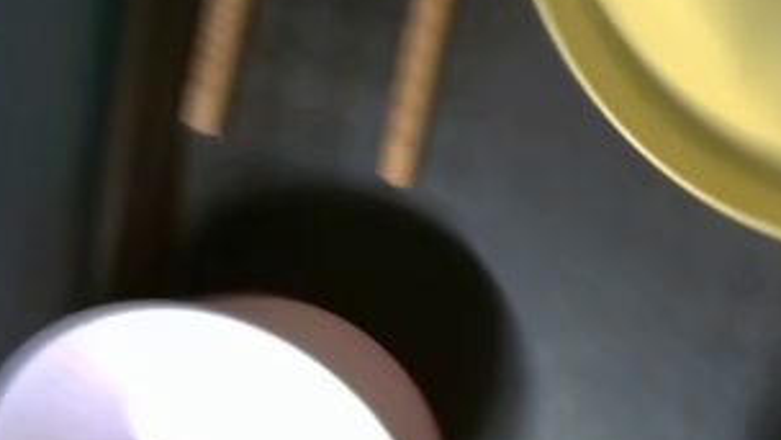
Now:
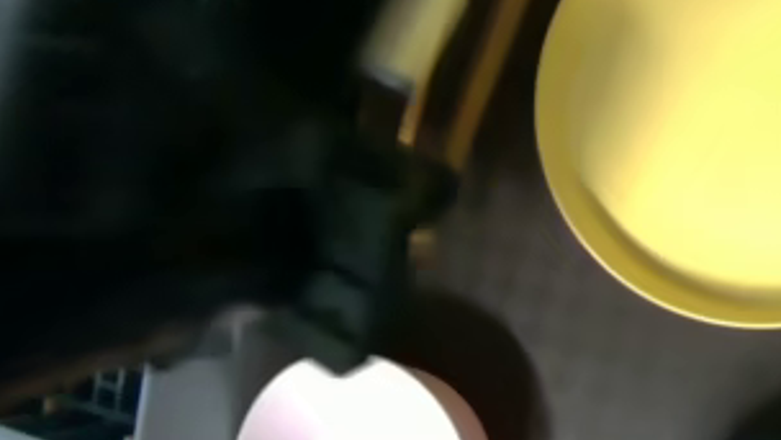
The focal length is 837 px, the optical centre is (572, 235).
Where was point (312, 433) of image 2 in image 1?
[124, 398]
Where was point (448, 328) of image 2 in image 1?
[351, 229]
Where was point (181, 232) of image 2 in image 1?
moved
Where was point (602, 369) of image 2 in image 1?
[620, 306]
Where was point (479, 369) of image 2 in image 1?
[408, 297]
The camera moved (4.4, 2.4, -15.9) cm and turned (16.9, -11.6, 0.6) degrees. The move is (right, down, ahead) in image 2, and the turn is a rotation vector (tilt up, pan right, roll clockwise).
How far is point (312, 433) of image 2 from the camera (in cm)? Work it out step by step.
Match in image 1: (124, 398)
Lens distortion: small
Corrected for the turn = (124, 398) rotated by (-16.9, 11.6, -0.6) degrees = (293, 656)
Parallax in y = 656 - 433 = 223 px
Pixels from centre = 656 - 235 = 421 px
Depth = (focal length · move down - pixels from centre · move ahead) / parallax = (837 · 2.4 - 421 · (-15.9)) / 223 = (2008.8 - (-6693.9)) / 223 = 8702.7 / 223 = 39.0 cm
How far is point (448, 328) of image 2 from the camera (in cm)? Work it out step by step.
Match in image 1: (351, 229)
Lens distortion: small
Corrected for the turn = (351, 229) rotated by (-16.9, 11.6, -0.6) degrees = (522, 481)
Parallax in y = 481 - 328 = 153 px
Pixels from centre = 481 - 235 = 246 px
Depth = (focal length · move down - pixels from centre · move ahead) / parallax = (837 · 2.4 - 246 · (-15.9)) / 153 = (2008.8 - (-3911.4)) / 153 = 5920.2 / 153 = 38.7 cm
